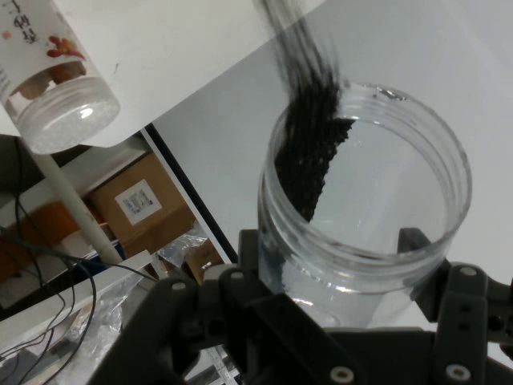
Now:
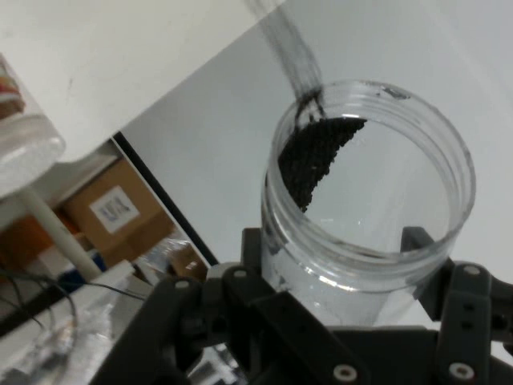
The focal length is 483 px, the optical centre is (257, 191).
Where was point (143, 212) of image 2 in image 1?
[165, 207]
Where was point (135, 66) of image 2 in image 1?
[176, 57]
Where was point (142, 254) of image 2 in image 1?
[161, 248]
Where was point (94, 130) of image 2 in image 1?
[130, 117]
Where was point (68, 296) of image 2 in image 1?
[91, 278]
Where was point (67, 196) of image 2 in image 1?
[95, 186]
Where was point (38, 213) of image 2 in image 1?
[66, 198]
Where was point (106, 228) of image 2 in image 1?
[129, 219]
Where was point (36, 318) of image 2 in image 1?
[61, 295]
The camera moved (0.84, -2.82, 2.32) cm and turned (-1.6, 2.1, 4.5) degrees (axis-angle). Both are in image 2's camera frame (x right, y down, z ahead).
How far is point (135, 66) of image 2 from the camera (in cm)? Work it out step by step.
Match in image 1: (176, 57)
Lens distortion: small
Corrected for the turn = (176, 57) rotated by (1.6, -2.1, -4.5) degrees = (146, 49)
Disparity in y = 49 - 66 = -17 px
Pixels from centre = 49 - 191 = -142 px
Depth = (focal length * move down - pixels from centre * move ahead) / disparity = (483 * (-2.82) - (-142) * 2.32) / (-17) = (-1362.06 - (-329.44)) / (-17) = -1032.62 / (-17) = 60.7 cm
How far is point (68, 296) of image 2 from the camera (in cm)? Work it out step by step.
Match in image 1: (91, 278)
Lens distortion: small
Corrected for the turn = (91, 278) rotated by (1.6, -2.1, -4.5) degrees = (79, 279)
Disparity in y = 279 - 296 = -17 px
Pixels from centre = 279 - 191 = 88 px
Depth = (focal length * move down - pixels from centre * move ahead) / disparity = (483 * (-2.82) - 88 * 2.32) / (-17) = (-1362.06 - 204.16) / (-17) = -1566.22 / (-17) = 92.1 cm
